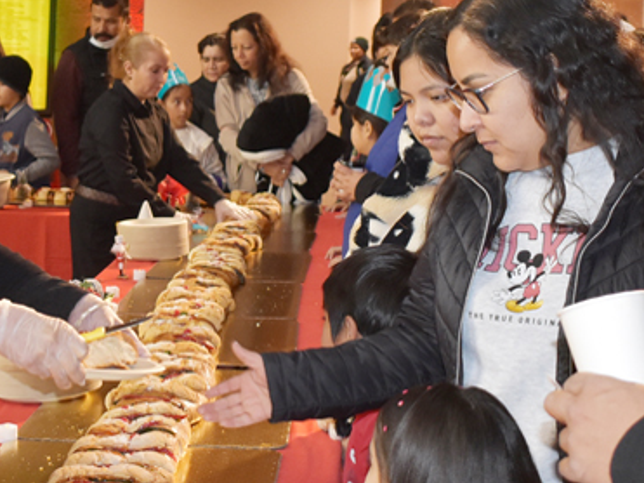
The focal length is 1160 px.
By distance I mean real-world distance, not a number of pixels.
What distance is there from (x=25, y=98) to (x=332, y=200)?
6.53 ft

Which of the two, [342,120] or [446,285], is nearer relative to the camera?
[446,285]

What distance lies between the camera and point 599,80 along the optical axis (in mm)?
1850

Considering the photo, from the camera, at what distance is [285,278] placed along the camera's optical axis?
13.3 feet

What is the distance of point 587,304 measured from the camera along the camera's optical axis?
45.2 inches

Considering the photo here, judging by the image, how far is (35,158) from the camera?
6.47m

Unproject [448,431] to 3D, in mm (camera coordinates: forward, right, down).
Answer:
(1568, 167, 253)

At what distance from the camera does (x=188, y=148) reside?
680cm

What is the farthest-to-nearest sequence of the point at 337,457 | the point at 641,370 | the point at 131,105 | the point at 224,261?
1. the point at 131,105
2. the point at 224,261
3. the point at 337,457
4. the point at 641,370

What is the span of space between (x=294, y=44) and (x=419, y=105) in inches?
366

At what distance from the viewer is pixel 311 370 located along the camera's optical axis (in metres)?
1.91

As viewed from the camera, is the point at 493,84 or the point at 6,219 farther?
the point at 6,219

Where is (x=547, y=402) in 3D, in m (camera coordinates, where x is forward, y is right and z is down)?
(1.13, 0.21, 0.15)

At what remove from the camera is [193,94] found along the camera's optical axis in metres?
7.39

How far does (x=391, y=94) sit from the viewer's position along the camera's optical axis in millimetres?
4276

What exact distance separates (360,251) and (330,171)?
3.61 metres

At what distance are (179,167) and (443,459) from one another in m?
4.05

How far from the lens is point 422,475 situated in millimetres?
1558

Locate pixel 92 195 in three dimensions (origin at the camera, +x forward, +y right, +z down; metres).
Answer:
(5.21, -1.04, -0.21)

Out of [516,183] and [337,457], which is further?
[337,457]

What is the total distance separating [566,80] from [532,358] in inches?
17.1

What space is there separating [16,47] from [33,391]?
26.2 ft

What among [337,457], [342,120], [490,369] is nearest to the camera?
[490,369]
